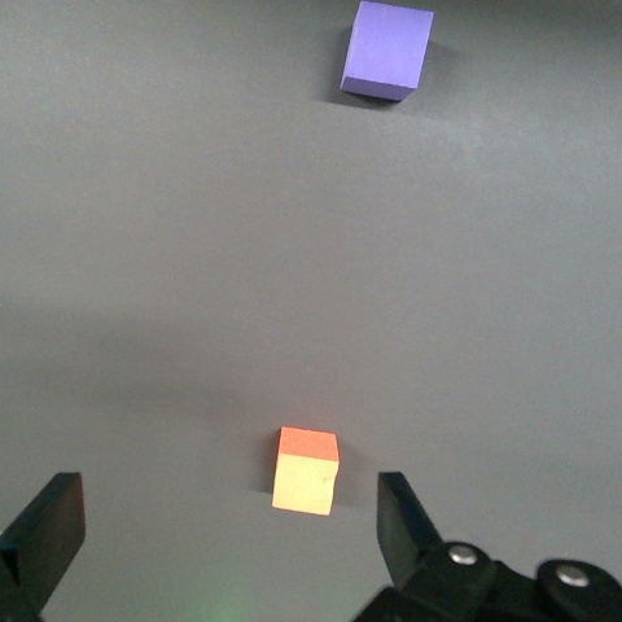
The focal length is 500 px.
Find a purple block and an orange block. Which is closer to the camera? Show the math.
Purple block: at (389, 35), depth ~ 41.7 cm
Orange block: at (309, 454), depth ~ 50.5 cm
Depths: 41.7 < 50.5
Answer: purple block
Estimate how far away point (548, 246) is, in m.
0.494
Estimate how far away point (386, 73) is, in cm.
42.3
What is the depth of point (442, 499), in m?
0.558
